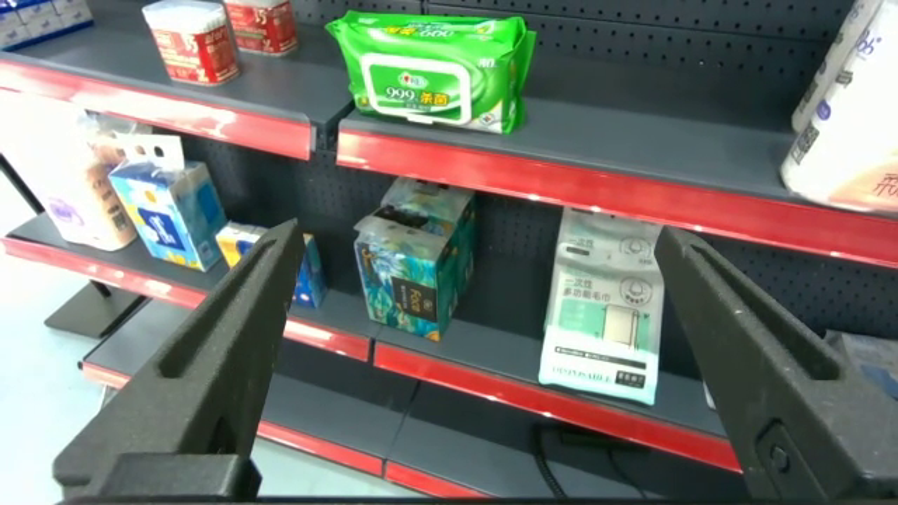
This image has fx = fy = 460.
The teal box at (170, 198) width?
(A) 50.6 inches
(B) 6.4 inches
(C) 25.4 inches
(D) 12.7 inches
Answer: B
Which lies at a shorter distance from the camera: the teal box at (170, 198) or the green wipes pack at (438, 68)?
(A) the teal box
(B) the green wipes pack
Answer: B
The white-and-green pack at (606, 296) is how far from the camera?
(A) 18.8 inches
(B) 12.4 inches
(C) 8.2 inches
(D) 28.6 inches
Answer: D
